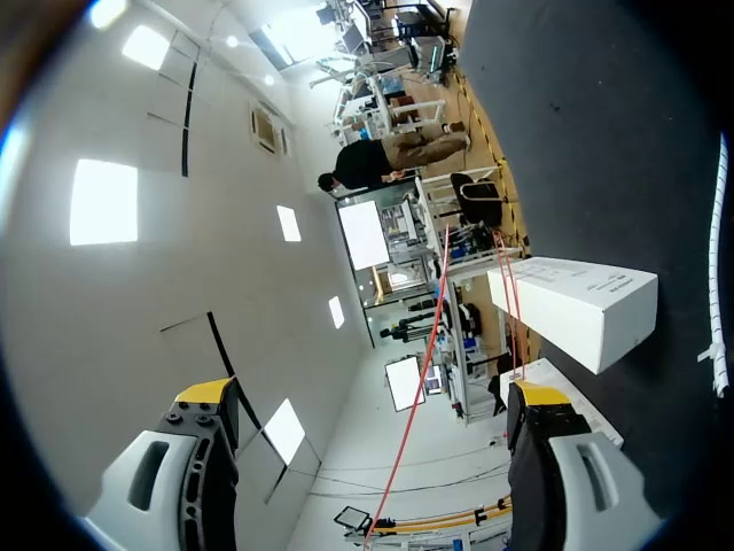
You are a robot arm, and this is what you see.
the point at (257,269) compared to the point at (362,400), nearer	The point at (257,269)
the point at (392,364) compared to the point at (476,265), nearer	The point at (476,265)
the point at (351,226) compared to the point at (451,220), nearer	The point at (351,226)
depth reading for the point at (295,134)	4.30 m
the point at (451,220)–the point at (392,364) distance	2.14 m
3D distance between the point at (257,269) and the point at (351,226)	1.25 m
